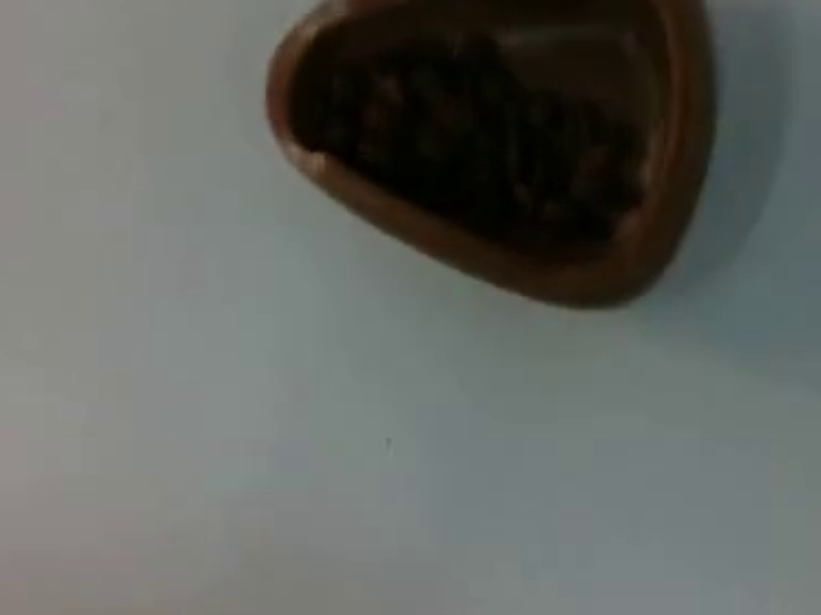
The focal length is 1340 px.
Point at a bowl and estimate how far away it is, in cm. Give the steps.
Pixel: (594, 21)
Edges: (271, 122), (711, 122)
Size in the image = 711 − 271 = 440 px
Real size ≈ 9.4 cm
Depth = focal length × real size / size in the image = 1340 × 9.4 / 440 = 28.6 cm
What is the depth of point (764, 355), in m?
0.30
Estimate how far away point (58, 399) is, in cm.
31.4
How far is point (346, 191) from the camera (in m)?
0.29
